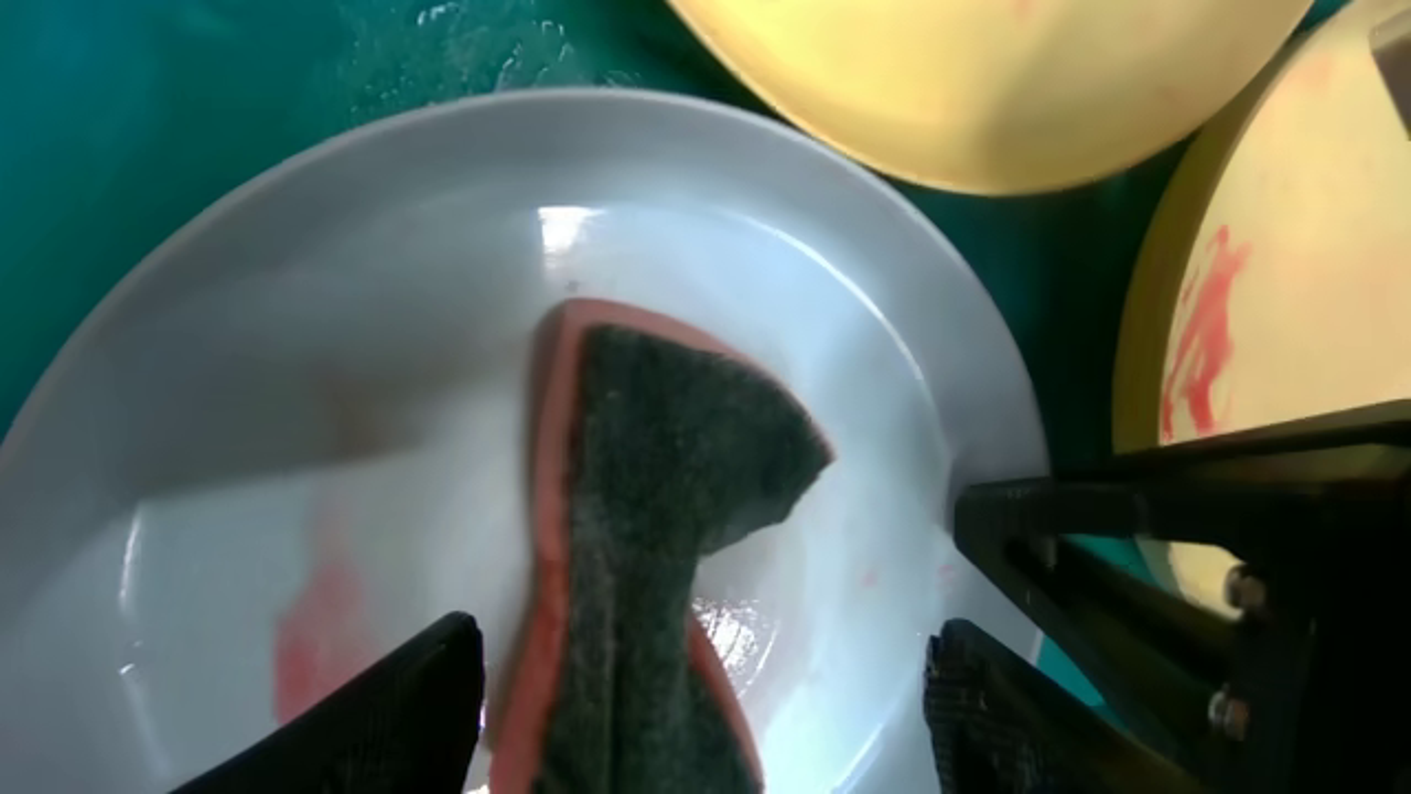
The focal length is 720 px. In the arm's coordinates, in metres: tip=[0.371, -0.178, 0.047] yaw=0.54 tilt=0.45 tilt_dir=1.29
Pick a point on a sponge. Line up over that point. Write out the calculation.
Sponge: at (684, 453)
Where the gripper would land: (661, 594)
Gap right in the image ≈ 0.004 m
Gap up in the image ≈ 0.023 m
Image right, in the arm's axes = (cos(yaw), sin(yaw)) = (cos(0.54), sin(0.54)) = (0.858, 0.514)
Image up, in the arm's axes = (-sin(yaw), cos(yaw)) = (-0.514, 0.858)
Move = gap right × image right + gap up × image up = 0.004 × (0.858, 0.514) + 0.023 × (-0.514, 0.858) = (-0.008, 0.022) m
Target = tip + move = (0.371, -0.178) + (-0.008, 0.022) = (0.363, -0.156) m
Distance to move = √((-0.008)² + 0.022²) = 0.023 m
Lined up to begin with (within 0.02 m)? 0.023 ≥ 0.02, so no
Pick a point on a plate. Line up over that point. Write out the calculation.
Plate: at (261, 453)
Where the gripper would land: (661, 594)
Gap right in the image ≈ -0.061 m
Gap up in the image ≈ 0.021 m
Image right, in the arm's axes = (cos(yaw), sin(yaw)) = (cos(0.54), sin(0.54)) = (0.858, 0.514)
Image up, in the arm's axes = (-sin(yaw), cos(yaw)) = (-0.514, 0.858)
Move = gap right × image right + gap up × image up = -0.061 × (0.858, 0.514) + 0.021 × (-0.514, 0.858) = (-0.063, -0.013) m
Target = tip + move = (0.371, -0.178) + (-0.063, -0.013) = (0.308, -0.191) m
Distance to move = √((-0.063)² + (-0.013)²) = 0.064 m
Lined up to begin with (within 0.02 m)? 0.064 ≥ 0.02, so no
